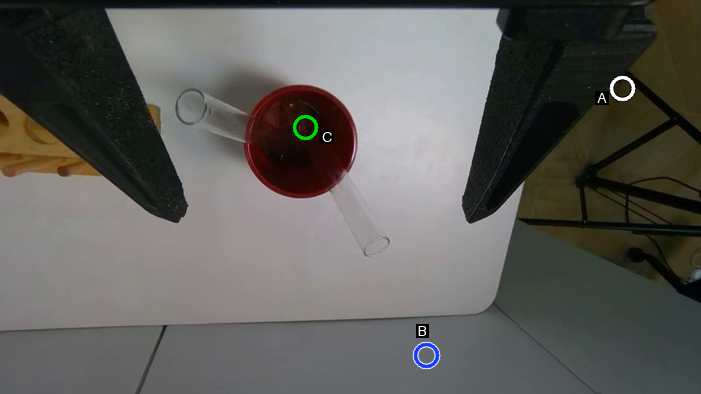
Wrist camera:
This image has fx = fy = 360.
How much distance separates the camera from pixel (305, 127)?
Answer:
roughly 11.8 inches
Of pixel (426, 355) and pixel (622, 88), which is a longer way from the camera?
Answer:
pixel (622, 88)
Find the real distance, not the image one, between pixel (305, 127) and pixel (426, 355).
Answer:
roughly 10.5 inches
